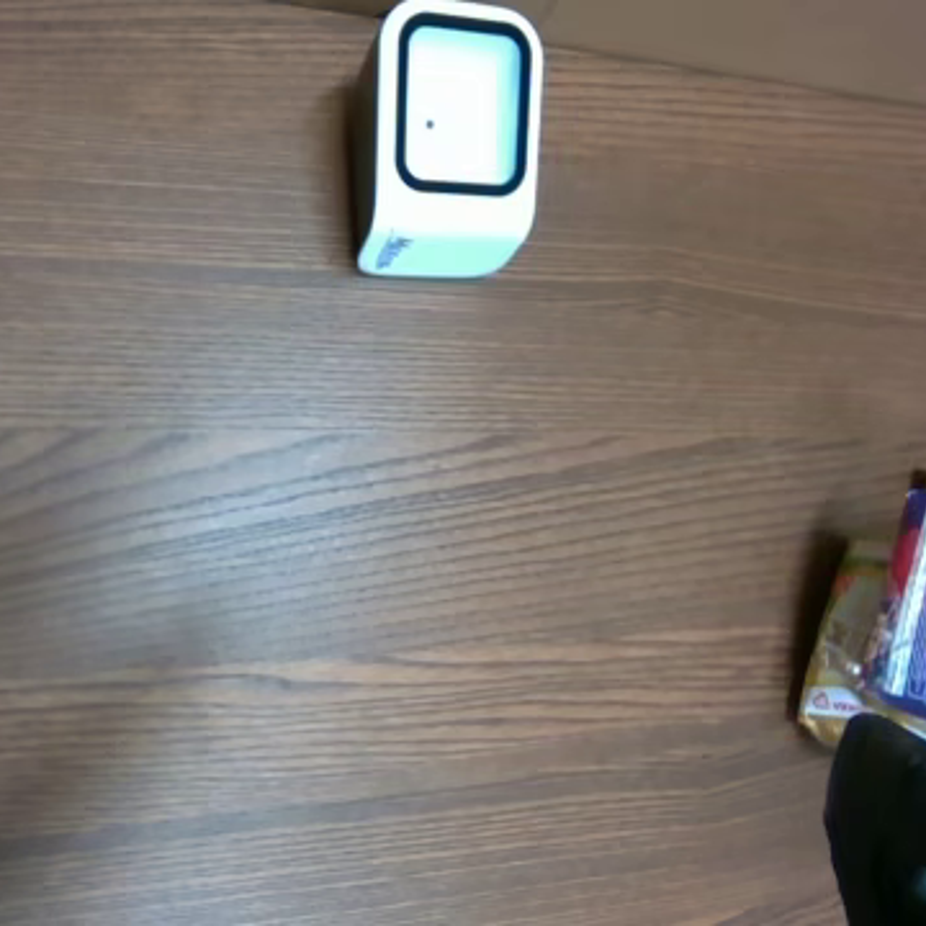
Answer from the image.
In image space, the end effector points at the small white scanner at pixel (x=451, y=91) after moving up.
The TCP must translate sideways to align with the small white scanner at pixel (x=451, y=91), by thirty-six millimetres to the right.
Along the tool axis, the small white scanner at pixel (x=451, y=91) sits beyond the tool tip by three hundred eighty-nine millimetres.
